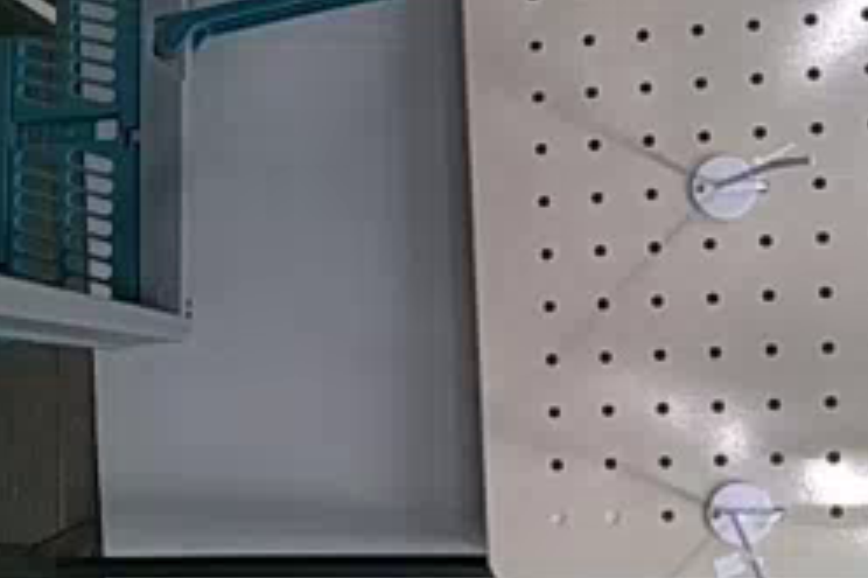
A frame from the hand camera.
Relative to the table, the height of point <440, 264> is 0 mm.
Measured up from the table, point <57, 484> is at 41 mm.
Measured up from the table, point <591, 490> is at 36 mm.
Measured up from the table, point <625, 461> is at 35 mm.
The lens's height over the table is 458 mm.
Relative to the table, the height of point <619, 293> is 34 mm.
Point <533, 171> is 34 mm above the table.
